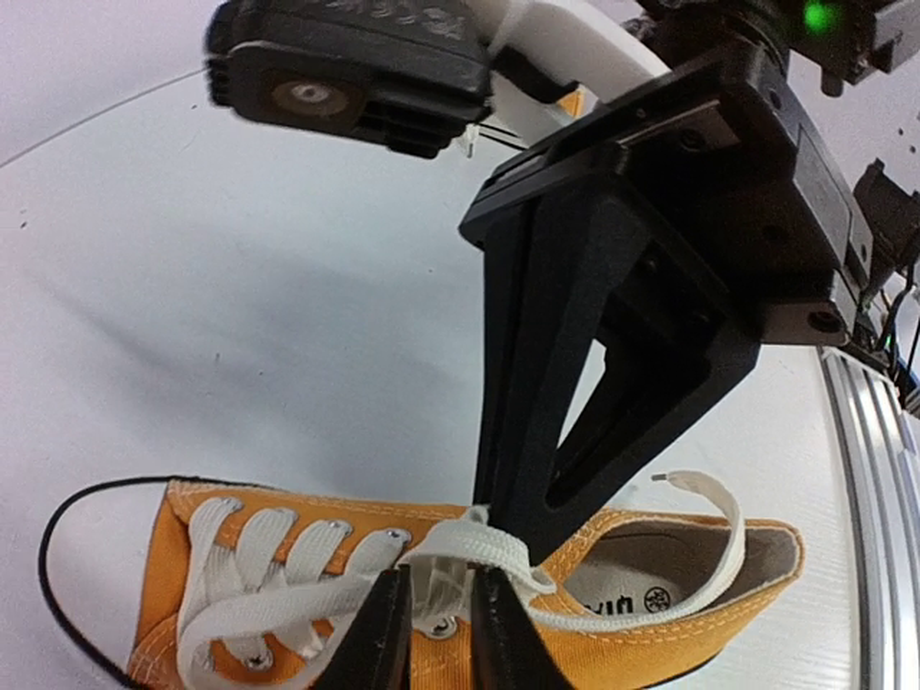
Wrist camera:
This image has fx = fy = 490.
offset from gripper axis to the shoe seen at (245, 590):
left 5.4 cm, then down 2.1 cm
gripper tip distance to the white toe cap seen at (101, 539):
10.3 cm
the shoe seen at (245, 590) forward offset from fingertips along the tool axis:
0.8 cm
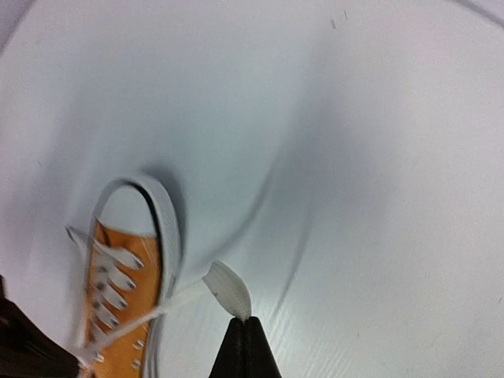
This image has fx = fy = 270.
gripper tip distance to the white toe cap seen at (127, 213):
15.2 cm
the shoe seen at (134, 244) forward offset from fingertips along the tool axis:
9.7 cm
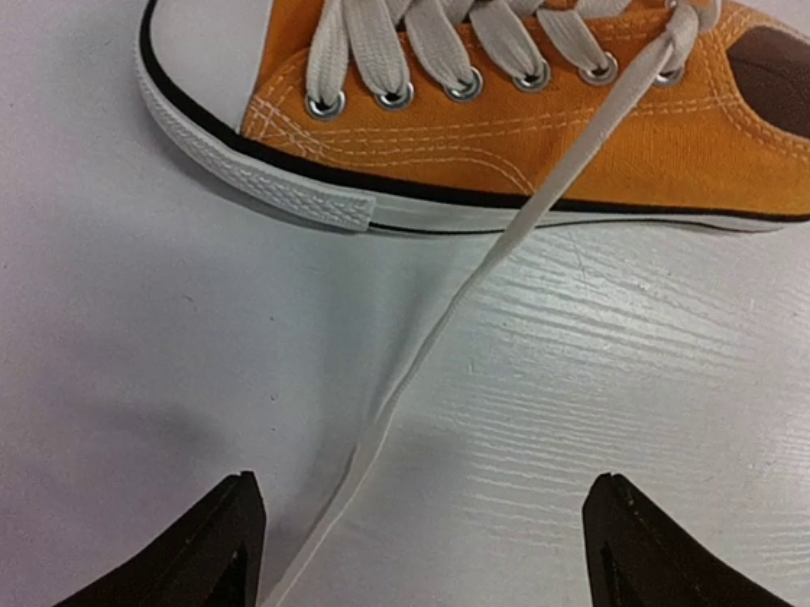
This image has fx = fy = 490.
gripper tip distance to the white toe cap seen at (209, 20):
12.6 cm
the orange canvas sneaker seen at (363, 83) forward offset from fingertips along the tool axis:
5.7 cm
